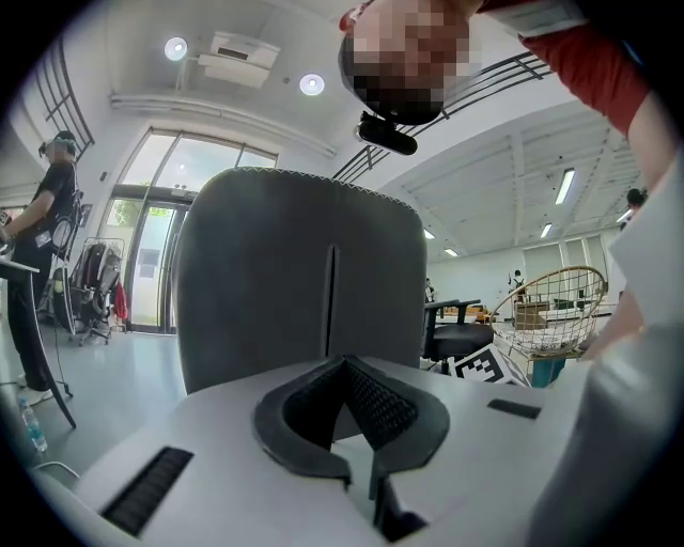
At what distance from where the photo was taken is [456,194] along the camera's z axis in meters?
2.275

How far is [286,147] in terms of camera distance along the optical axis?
3223mm

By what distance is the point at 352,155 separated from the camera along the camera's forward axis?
3058 mm

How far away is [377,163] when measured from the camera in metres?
2.378

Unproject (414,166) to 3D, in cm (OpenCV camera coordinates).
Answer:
(90.3, -139.9, 174.3)

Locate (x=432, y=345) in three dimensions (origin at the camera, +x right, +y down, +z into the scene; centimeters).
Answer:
(50.8, 40.4, 81.7)

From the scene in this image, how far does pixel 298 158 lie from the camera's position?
11.174ft

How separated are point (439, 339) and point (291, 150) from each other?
182.37 inches

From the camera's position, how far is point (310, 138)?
322.7cm

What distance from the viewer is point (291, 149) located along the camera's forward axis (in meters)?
3.296

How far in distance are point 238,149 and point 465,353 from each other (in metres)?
5.001

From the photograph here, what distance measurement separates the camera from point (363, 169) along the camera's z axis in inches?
107.95

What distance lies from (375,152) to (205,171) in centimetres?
341.4

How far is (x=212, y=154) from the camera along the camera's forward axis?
2.451 metres

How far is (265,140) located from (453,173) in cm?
393.1

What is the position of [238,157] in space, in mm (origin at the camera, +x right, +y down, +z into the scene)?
(-2355, -2659, 2791)

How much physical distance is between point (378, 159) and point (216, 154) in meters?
3.464
